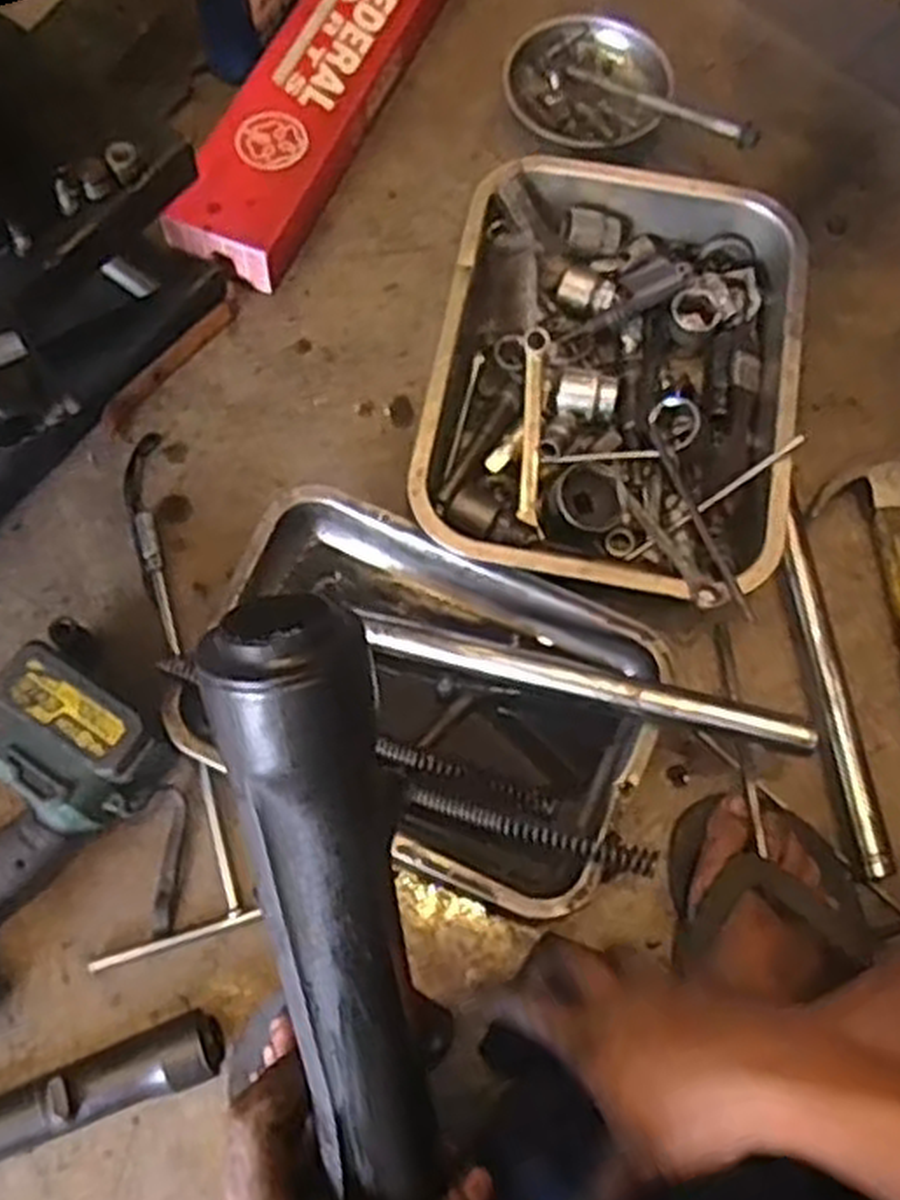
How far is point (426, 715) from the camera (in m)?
0.663
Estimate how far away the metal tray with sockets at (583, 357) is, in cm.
77.8
